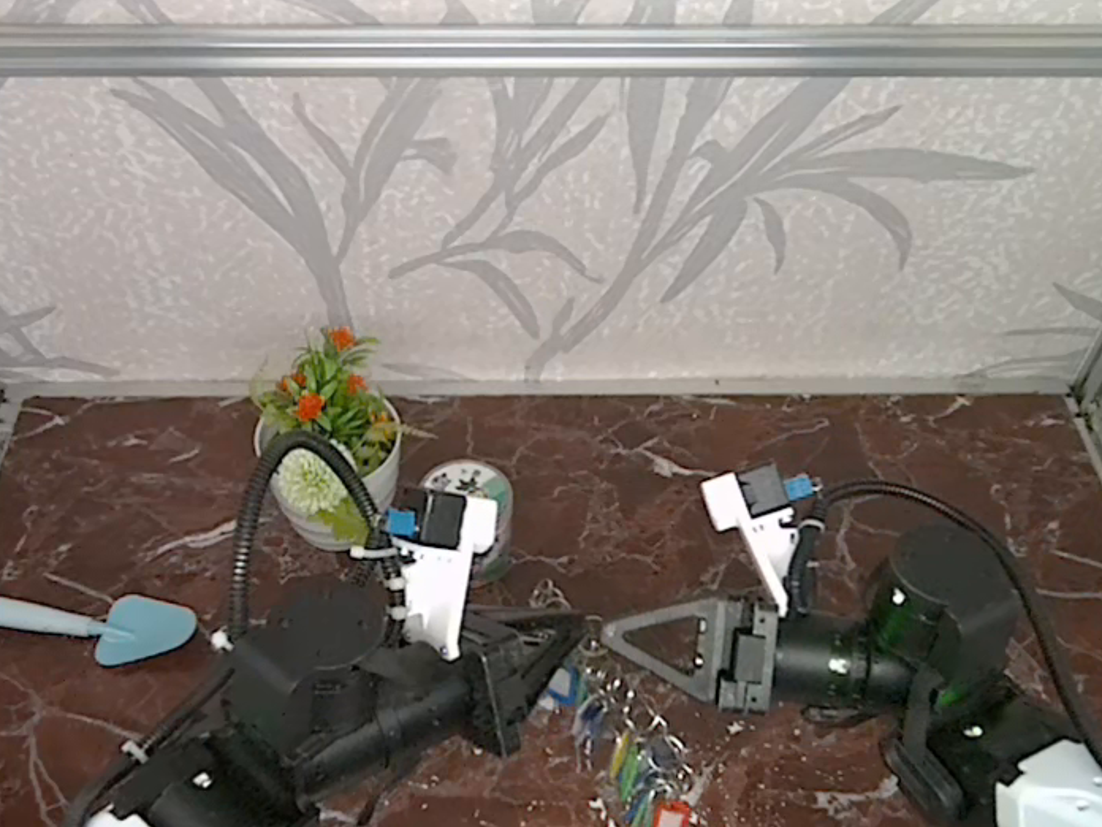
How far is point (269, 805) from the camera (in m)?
0.57
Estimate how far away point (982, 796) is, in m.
0.61
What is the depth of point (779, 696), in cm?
69.2
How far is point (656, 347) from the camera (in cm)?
125.3
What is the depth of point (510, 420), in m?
1.22
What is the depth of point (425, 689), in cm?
63.3
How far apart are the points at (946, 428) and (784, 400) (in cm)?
16.7
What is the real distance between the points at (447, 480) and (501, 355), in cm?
24.9
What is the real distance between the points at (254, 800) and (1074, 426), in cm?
101.4
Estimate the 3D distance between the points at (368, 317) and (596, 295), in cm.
23.8
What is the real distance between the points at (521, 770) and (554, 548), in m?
0.23
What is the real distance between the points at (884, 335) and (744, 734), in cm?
49.9
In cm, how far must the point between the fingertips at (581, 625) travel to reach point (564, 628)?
1.8
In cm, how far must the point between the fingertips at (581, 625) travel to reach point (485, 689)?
10.8
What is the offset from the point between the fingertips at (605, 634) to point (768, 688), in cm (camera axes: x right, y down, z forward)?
8.6, 2.3, -6.3
